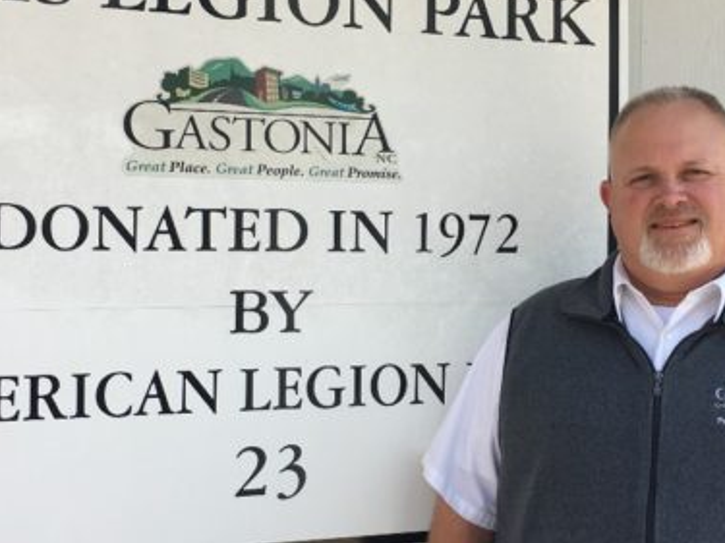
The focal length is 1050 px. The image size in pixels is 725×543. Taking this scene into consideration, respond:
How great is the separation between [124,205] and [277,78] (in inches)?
11.5

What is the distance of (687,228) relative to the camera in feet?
4.67

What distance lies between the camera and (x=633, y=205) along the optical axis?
1.46m

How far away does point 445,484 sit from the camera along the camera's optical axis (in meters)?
1.57

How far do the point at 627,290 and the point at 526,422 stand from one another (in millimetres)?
232

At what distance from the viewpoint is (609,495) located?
1352 millimetres

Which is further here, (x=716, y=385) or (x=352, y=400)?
(x=352, y=400)

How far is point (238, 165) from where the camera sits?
1.55m

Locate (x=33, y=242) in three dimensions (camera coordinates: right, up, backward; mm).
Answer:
(-453, 40, -1471)

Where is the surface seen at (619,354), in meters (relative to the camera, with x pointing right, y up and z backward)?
(0.35, -0.11, -1.40)

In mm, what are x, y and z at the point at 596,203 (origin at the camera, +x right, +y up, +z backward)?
(387, 112, -1723)

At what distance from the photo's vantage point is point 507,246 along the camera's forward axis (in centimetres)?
168

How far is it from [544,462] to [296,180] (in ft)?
1.78

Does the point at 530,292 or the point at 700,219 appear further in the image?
the point at 530,292

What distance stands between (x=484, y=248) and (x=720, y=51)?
0.56m

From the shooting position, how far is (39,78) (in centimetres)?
147

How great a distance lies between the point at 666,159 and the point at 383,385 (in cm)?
54

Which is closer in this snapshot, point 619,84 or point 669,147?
point 669,147

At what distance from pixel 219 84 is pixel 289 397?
1.56 feet

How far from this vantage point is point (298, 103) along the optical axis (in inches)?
61.8

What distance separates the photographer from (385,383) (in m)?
1.63
